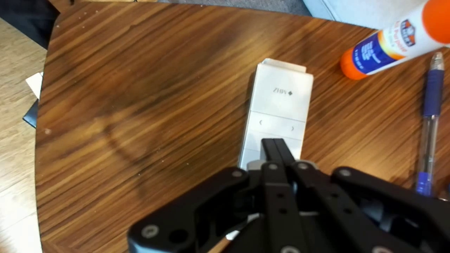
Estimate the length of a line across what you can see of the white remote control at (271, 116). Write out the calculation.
Real size ≈ 4.5 cm
Edges: (247, 112), (306, 122)
Apparent size = √((306 - 247)² + (122 - 112)²) = 60 px
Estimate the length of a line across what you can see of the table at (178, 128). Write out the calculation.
Real size ≈ 30.1 cm
Edges: (37, 127), (419, 130)
Apparent size = √((419 - 37)² + (130 - 127)²) = 382 px
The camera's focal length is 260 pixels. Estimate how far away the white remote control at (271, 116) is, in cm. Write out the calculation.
Distance = focal length · real size / apparent size = 260 · 4.5 / 60 = 19.5 cm
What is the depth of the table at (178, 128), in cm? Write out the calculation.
Distance = focal length · real size / apparent size = 260 · 30.1 / 382 = 20.5 cm
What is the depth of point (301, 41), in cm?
21.2
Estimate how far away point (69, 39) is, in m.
0.189
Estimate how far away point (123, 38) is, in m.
0.194
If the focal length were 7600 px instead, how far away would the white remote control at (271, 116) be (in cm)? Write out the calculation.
Distance = focal length · real size / apparent size = 7600 · 4.5 / 60 = 570.0 cm
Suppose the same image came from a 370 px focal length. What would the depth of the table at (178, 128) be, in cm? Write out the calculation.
Distance = focal length · real size / apparent size = 370 · 30.1 / 382 = 29.2 cm
